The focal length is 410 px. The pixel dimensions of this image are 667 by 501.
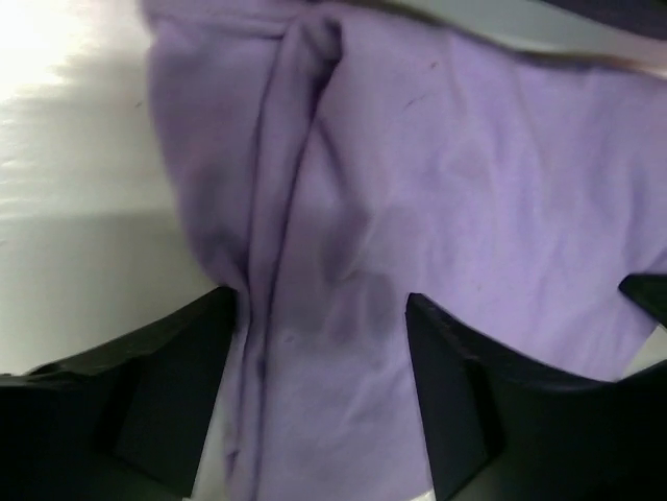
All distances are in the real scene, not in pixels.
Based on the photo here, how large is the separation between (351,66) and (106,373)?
0.397 feet

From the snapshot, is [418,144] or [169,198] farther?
[418,144]

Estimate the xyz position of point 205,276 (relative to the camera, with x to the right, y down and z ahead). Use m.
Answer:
(-0.045, 0.008, 0.144)

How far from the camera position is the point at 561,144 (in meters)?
0.211

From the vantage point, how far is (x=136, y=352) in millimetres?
87

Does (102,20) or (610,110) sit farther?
(610,110)

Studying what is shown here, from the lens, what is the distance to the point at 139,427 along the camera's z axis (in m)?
0.080

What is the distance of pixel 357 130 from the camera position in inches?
5.90

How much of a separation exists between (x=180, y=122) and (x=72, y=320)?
70mm

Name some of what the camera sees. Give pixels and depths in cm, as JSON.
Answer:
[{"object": "purple cloth", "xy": [470, 209], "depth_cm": 18.9}]

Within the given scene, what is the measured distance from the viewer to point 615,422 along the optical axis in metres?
0.042

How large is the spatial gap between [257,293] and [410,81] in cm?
9.9

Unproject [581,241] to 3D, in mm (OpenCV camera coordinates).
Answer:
(143, -7, 235)

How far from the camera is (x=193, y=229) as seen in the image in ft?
0.450

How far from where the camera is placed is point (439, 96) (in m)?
0.166

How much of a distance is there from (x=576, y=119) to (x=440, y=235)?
10.0 centimetres

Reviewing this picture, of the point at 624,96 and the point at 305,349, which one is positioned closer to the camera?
the point at 305,349

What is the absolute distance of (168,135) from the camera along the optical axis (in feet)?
0.413
